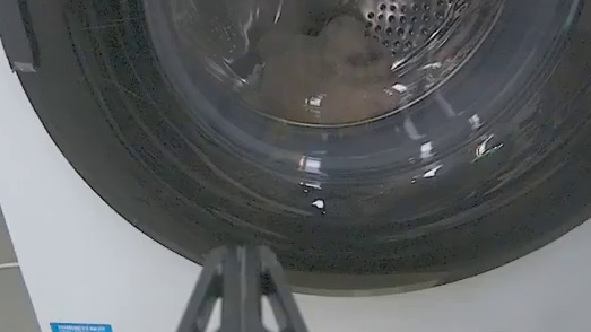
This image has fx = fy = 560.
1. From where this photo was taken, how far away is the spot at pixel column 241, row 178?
Around 18.3 in.
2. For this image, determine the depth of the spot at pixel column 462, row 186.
Around 17.7 in.
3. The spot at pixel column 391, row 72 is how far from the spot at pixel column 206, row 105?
Around 6.2 in.
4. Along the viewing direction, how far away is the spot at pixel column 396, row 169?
Around 18.9 in.
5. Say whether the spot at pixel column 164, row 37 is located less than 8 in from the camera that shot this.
No.
